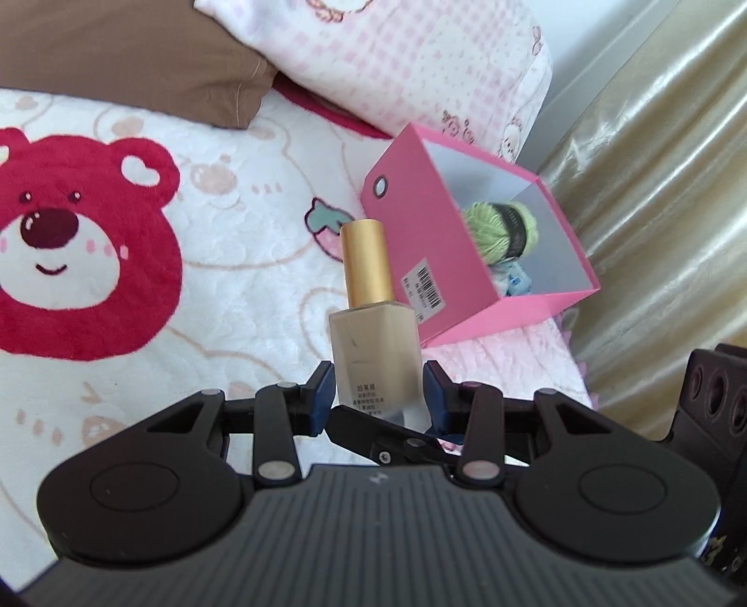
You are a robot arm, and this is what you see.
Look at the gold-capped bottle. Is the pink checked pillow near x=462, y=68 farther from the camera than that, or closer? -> farther
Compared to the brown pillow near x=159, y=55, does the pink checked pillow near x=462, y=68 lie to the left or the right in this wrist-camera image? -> right
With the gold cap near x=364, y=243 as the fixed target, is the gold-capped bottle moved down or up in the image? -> up
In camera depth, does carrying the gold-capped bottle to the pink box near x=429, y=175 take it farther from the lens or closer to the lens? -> farther
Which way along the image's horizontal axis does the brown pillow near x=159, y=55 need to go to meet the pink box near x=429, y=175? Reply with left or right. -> right
